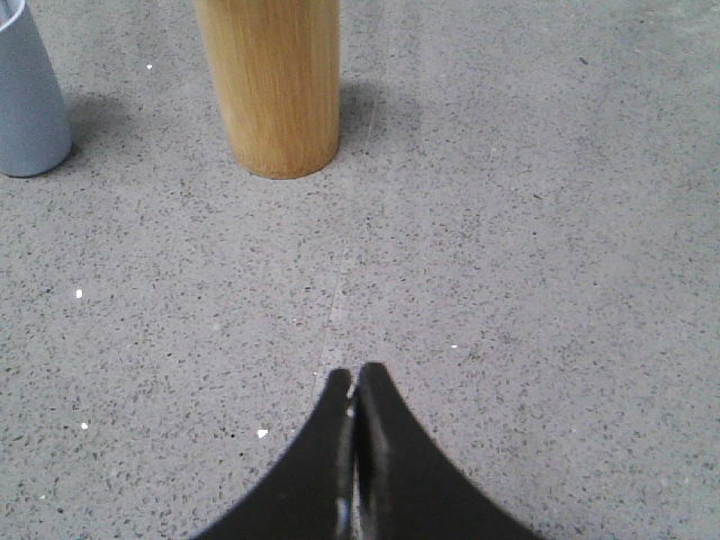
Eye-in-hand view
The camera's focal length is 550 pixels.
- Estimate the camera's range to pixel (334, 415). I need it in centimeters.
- 9.2 cm
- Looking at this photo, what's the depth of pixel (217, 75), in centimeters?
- 32.6 cm
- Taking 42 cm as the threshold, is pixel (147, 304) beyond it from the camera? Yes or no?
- no
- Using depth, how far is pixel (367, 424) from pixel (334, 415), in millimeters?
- 6 mm
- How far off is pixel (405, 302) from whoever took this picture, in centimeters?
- 32.4 cm
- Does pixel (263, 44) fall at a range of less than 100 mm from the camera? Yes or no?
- no
